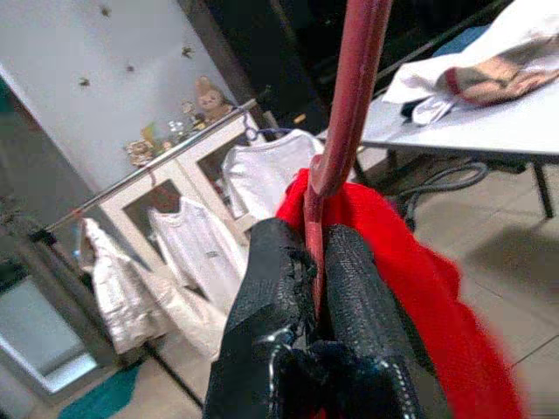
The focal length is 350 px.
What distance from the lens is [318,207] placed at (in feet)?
0.274

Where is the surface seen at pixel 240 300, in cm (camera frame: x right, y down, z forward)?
(-0.7, 1.8, 6.6)

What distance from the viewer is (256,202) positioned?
1.020 m

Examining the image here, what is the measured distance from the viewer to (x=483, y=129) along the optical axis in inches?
19.26

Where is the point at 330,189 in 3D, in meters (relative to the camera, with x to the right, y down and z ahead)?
(0.010, -0.003, 0.070)

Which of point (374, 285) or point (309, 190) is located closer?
point (374, 285)

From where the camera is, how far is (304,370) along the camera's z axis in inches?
2.27

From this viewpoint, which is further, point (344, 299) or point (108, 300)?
point (108, 300)

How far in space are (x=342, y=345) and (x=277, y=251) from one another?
0.073 ft

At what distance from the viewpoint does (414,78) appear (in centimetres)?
60.0

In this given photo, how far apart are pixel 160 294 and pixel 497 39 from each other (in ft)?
2.785

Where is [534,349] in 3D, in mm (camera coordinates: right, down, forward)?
(619, 349, 845)

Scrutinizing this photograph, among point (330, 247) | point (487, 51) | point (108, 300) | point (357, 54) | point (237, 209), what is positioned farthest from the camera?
point (237, 209)

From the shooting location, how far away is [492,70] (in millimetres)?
532

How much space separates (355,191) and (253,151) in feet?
2.739

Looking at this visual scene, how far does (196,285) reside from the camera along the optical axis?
3.275 feet

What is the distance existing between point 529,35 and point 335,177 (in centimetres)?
62.4

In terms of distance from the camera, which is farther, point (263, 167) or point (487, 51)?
point (263, 167)

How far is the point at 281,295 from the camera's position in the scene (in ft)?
0.205

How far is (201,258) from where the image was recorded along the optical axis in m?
0.951

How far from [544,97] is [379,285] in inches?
21.79

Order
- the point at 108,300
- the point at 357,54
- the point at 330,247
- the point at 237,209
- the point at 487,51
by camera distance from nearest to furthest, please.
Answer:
the point at 357,54
the point at 330,247
the point at 487,51
the point at 108,300
the point at 237,209

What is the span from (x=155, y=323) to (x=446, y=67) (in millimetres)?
866
